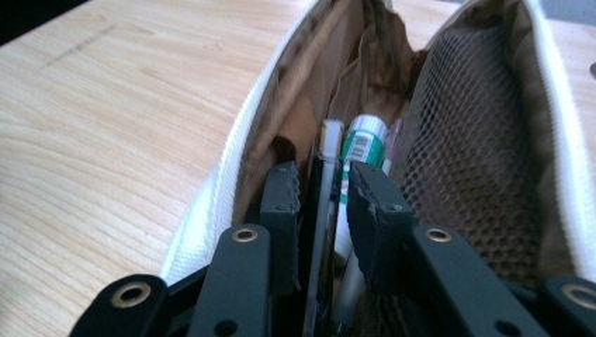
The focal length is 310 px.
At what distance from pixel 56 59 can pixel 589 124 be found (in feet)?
1.519

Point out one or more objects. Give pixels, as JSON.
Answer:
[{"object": "pouch", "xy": [211, 204]}]

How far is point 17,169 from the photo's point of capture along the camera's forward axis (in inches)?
8.43

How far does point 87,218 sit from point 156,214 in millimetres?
43

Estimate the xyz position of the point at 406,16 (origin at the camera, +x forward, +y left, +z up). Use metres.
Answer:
(0.327, -0.119, 0.165)

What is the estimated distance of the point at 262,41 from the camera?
30.2cm

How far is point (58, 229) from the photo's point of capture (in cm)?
18.5

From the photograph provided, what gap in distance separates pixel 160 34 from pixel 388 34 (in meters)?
0.237

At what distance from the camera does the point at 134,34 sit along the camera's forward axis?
1.043ft

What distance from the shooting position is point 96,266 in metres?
0.170

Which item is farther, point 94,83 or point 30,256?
point 94,83

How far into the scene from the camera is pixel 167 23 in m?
0.330

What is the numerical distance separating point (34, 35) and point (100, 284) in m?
0.311

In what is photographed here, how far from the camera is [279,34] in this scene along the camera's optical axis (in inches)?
12.18

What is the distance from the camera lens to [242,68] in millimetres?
276

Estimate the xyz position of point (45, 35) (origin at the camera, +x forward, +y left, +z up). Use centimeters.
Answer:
(32.2, 26.7, 14.2)

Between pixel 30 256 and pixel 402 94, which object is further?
pixel 402 94

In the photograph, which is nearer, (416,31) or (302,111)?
(302,111)
